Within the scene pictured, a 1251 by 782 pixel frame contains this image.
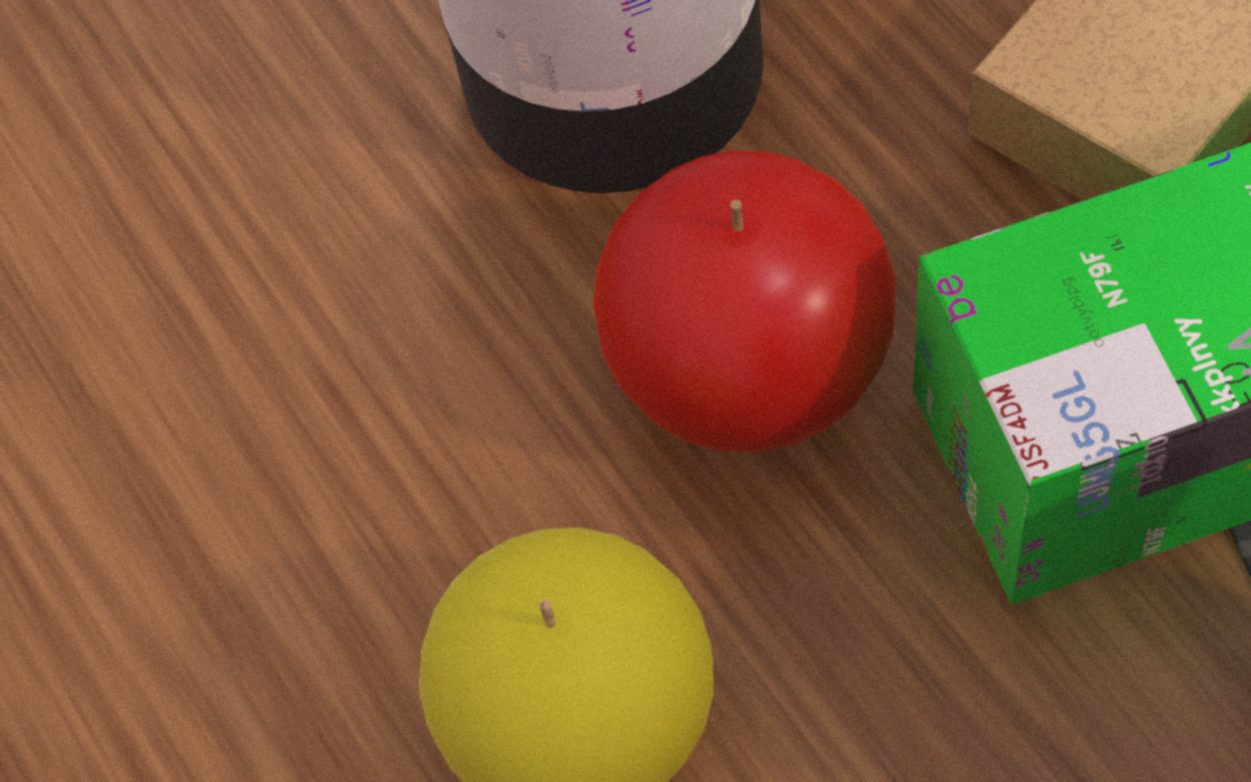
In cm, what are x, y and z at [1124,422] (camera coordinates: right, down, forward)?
(11.2, 0.7, 50.7)

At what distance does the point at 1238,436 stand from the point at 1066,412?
4.3cm

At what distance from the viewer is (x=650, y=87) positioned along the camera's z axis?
1.953ft

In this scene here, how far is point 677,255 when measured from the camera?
54.3 centimetres

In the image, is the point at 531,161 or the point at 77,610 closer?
the point at 77,610

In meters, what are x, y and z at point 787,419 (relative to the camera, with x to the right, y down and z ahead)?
(0.040, 0.007, 0.551)

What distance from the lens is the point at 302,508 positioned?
597 mm

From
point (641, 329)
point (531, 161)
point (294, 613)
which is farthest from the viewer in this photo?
point (531, 161)

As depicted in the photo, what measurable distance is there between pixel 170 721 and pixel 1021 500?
8.72 inches

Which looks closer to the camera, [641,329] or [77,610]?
[641,329]

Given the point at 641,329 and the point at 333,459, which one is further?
the point at 333,459

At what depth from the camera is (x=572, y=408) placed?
604mm

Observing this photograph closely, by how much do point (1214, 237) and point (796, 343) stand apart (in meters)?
0.101

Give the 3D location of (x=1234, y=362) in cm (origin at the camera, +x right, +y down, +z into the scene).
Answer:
(13.8, -0.7, 51.2)

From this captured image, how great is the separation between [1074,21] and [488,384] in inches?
7.35

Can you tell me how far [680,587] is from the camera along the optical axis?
527 millimetres

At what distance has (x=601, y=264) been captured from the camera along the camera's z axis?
566 millimetres

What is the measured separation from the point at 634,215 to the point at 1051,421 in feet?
0.386

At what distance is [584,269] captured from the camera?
0.624m

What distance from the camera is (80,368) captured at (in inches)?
24.56

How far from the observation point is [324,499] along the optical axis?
598mm

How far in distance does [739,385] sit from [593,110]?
0.329 ft

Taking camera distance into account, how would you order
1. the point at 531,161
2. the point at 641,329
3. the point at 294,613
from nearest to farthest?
the point at 641,329, the point at 294,613, the point at 531,161
